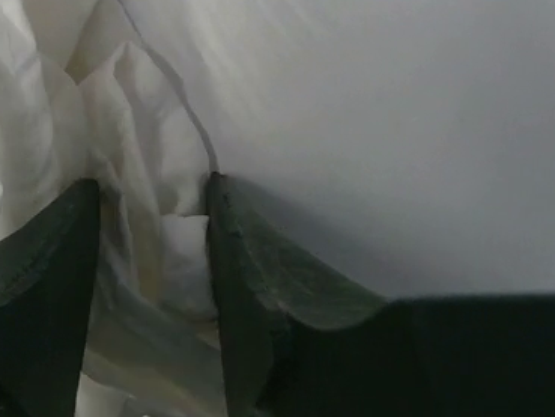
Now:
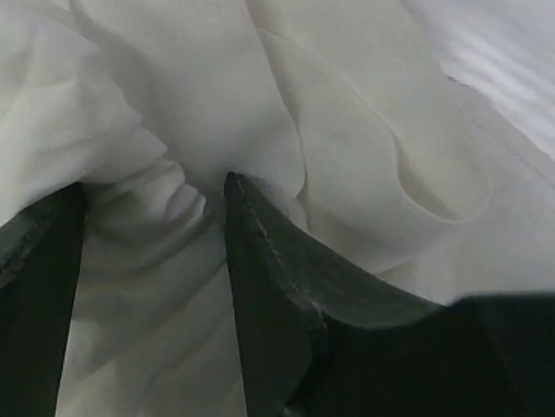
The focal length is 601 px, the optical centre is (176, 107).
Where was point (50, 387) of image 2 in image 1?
on the gripper
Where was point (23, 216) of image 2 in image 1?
on the gripper
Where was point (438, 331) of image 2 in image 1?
on the gripper
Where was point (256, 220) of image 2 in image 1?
on the gripper
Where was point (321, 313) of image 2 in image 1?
on the gripper
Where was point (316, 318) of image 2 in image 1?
on the gripper
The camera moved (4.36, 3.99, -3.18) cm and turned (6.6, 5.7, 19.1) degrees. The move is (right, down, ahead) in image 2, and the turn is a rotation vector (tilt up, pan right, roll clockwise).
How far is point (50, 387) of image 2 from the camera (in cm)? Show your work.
In image 1: it moves with the camera, so can't triangulate
Depth by eye ≈ 10.3 cm
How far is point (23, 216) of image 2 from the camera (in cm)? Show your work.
In image 1: it moves with the camera, so can't triangulate
Depth by eye ≈ 11.7 cm
